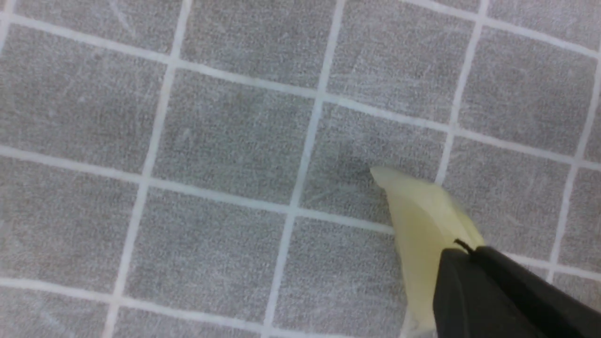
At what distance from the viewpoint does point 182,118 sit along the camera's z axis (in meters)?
0.14

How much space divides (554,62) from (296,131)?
10.2 centimetres

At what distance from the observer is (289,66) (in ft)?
0.48

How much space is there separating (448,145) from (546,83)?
46 mm

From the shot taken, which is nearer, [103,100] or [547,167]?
[103,100]

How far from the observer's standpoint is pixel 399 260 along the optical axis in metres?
0.15

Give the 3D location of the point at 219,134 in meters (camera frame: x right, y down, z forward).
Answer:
(-0.028, -0.013, 0.142)

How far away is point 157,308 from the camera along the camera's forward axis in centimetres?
13.9

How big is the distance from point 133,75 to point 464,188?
0.12 meters

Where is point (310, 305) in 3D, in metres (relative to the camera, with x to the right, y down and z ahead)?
(0.002, 0.045, 0.146)

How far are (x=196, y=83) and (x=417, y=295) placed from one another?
4.10 inches

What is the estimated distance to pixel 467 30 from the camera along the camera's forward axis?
0.509ft

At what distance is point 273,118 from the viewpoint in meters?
0.14

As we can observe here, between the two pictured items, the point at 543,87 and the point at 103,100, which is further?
the point at 543,87

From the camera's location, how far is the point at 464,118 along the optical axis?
0.509 ft

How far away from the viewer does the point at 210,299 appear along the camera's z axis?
14.1 cm

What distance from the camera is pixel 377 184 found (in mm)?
150

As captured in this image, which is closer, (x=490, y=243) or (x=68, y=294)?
(x=68, y=294)

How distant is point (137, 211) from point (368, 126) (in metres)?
0.08

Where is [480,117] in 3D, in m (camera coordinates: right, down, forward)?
(0.065, -0.021, 0.156)

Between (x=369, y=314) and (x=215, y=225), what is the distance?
0.06 meters
